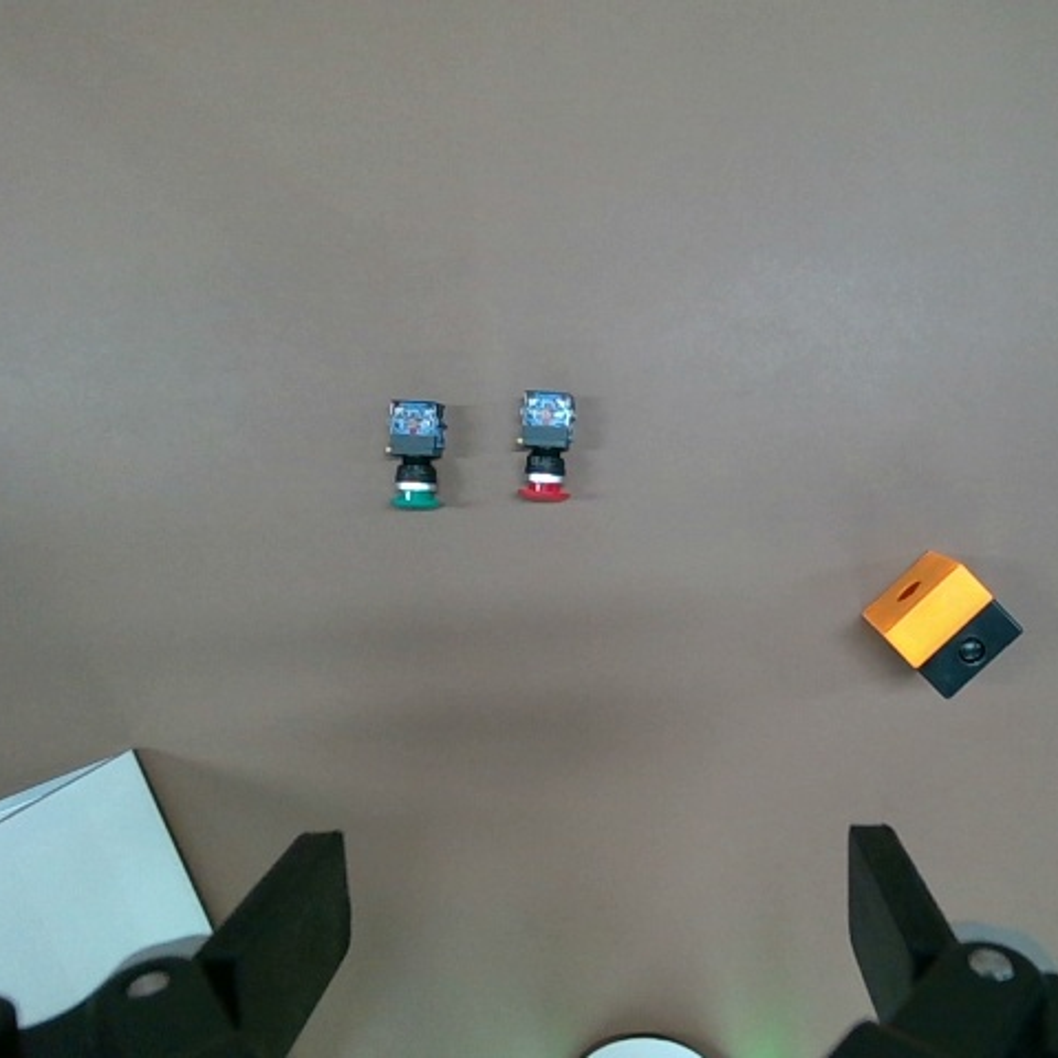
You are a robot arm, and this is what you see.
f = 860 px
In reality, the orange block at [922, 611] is 0.07 m wide.
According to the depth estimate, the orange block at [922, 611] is 0.58 m from the camera.
